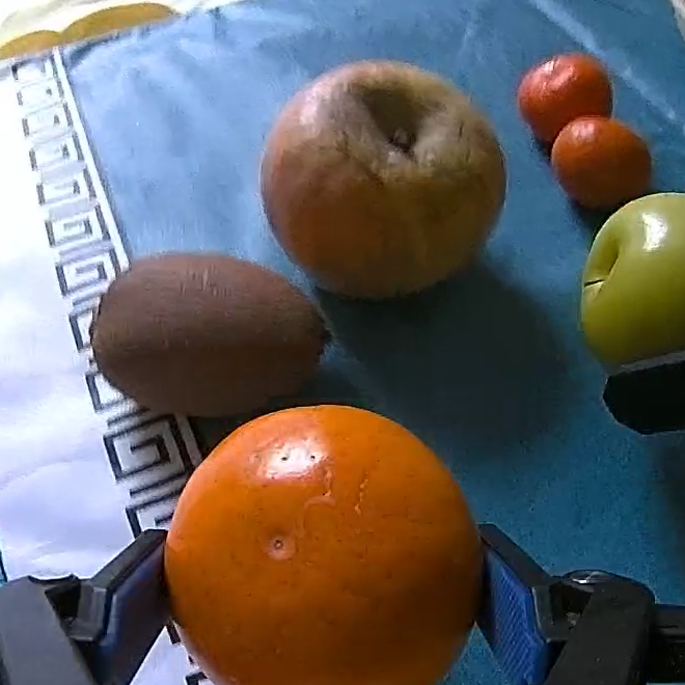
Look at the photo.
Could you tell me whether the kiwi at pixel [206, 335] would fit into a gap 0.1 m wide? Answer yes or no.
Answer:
Yes.
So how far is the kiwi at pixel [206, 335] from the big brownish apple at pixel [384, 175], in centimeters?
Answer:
6.3 cm.
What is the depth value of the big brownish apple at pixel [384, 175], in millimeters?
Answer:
200 mm.
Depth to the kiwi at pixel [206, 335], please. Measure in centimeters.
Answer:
20.2 cm.
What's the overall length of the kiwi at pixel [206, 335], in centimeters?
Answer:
6.4 cm.
